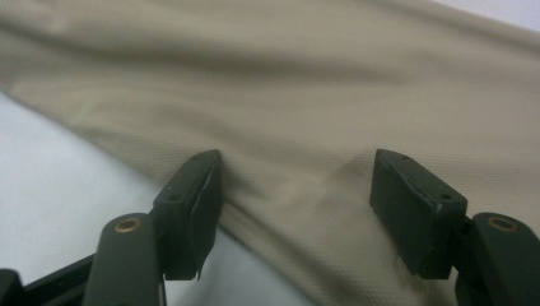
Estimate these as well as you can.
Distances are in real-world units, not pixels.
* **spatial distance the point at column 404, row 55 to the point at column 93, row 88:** 0.176 m
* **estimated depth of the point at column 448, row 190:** 0.074 m
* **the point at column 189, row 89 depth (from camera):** 0.155 m
